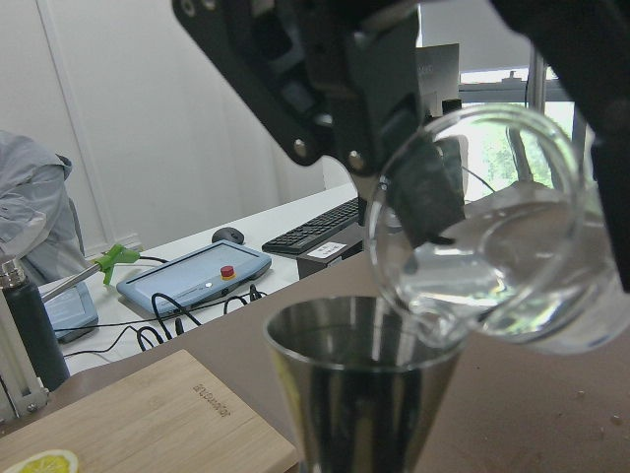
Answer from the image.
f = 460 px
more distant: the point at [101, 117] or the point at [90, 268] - the point at [101, 117]
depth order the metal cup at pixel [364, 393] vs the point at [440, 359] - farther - the point at [440, 359]
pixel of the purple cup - not in view
